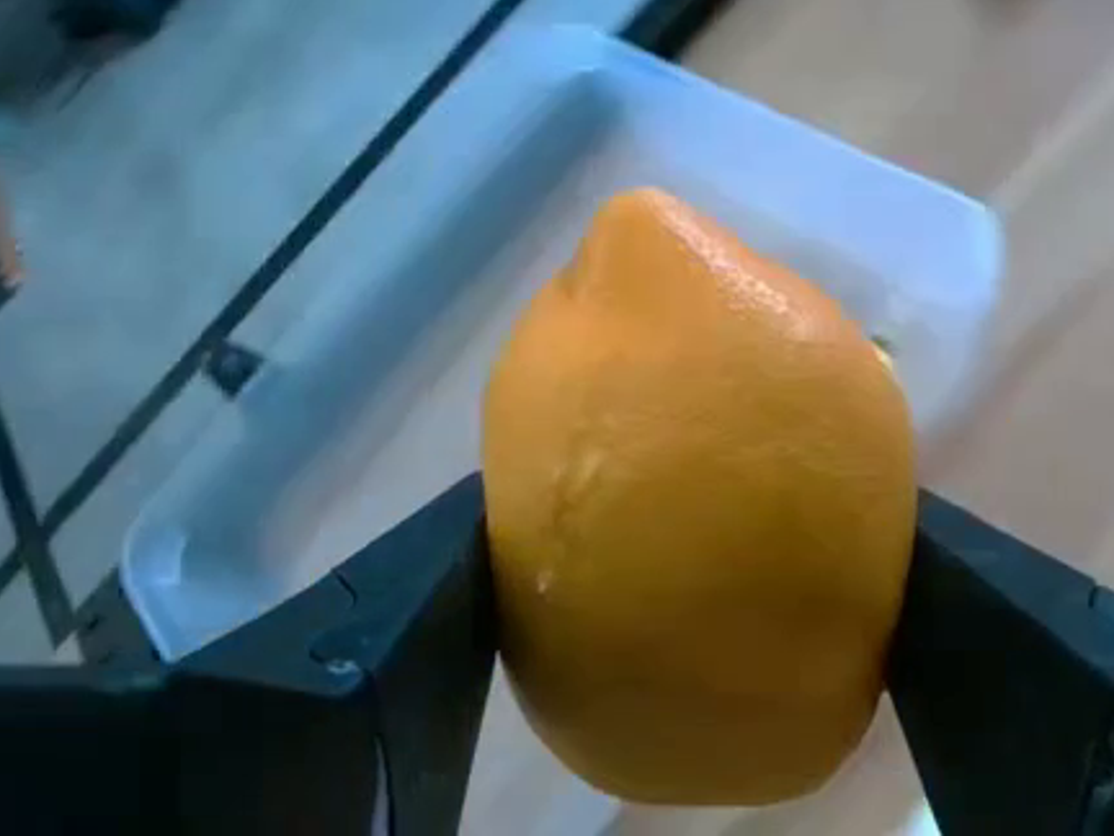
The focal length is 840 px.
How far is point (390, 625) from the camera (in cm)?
6.9
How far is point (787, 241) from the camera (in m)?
0.298
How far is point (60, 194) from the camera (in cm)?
231.3
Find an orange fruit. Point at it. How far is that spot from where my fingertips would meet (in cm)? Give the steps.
Where the fingertips would meet: pixel (678, 526), depth ≈ 11.0 cm
Orange fruit: pixel (700, 434), depth ≈ 8.0 cm
Ahead = object depth - fingertip depth = 8.0 - 11.0 = -3.0 cm
Right of the fingertips ≈ -0.1 cm
Down from the fingertips ≈ -1.4 cm
Total distance = √(ahead² + right² + down²) = √((-3.0)² + (-0.1)² + (-1.4)²) = 3.3 cm
